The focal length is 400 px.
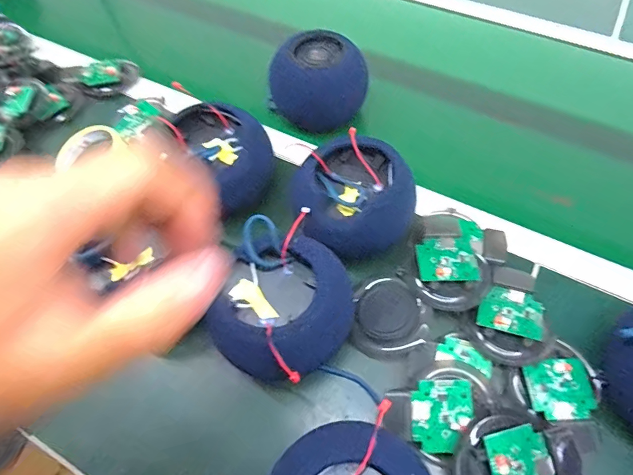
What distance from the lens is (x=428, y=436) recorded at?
13.57 inches

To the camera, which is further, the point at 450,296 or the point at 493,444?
the point at 450,296

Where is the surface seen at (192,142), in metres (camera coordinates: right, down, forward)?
(-0.144, -0.111, 0.474)

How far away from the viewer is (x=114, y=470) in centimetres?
38.0

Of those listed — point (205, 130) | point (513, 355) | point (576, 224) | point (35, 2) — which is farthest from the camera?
point (35, 2)

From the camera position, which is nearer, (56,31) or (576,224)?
(576,224)

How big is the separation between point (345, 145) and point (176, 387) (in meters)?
0.308

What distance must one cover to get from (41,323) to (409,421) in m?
0.301

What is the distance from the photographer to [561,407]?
1.138 feet

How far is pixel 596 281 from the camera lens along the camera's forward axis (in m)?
0.397

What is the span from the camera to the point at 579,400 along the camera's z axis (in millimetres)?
353

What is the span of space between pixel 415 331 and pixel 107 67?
613 millimetres

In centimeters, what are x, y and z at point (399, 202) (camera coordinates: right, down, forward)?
(8.9, -3.7, 41.8)

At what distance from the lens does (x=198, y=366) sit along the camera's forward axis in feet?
1.391

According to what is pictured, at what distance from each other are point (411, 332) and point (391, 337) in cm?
2.1

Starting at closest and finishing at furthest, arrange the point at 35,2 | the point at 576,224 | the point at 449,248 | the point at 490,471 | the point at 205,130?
1. the point at 490,471
2. the point at 449,248
3. the point at 205,130
4. the point at 576,224
5. the point at 35,2

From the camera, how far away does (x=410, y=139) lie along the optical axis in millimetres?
573

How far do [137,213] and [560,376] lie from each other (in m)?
0.391

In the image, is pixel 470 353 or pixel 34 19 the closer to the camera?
pixel 470 353

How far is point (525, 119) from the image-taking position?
20.95 inches

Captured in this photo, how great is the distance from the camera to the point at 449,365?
0.374 meters

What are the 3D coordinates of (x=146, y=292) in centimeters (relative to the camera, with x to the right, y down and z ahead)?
(-6.3, 2.1, 15.2)

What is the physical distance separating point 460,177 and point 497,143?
68 mm
